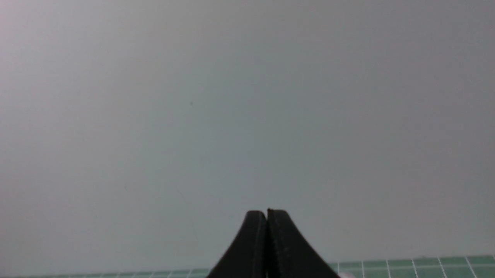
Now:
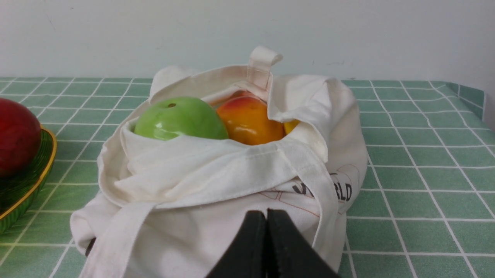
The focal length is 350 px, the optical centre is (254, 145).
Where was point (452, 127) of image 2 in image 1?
out of view
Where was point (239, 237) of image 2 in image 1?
on the gripper
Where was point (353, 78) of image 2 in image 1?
[424, 256]
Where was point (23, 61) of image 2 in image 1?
[180, 256]
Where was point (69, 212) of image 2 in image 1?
out of view
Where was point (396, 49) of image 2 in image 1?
[457, 236]
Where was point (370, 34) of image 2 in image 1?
[431, 228]
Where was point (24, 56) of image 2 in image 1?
[181, 254]
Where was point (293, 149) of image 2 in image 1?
out of view
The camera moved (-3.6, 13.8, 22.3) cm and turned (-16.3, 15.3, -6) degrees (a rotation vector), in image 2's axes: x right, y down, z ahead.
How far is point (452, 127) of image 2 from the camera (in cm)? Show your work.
Same point in image 1: out of view, so can't triangulate
Depth ≈ 45.4 cm
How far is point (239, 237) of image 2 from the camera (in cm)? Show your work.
Same point in image 1: it moves with the camera, so can't triangulate
Depth ≈ 9.5 cm
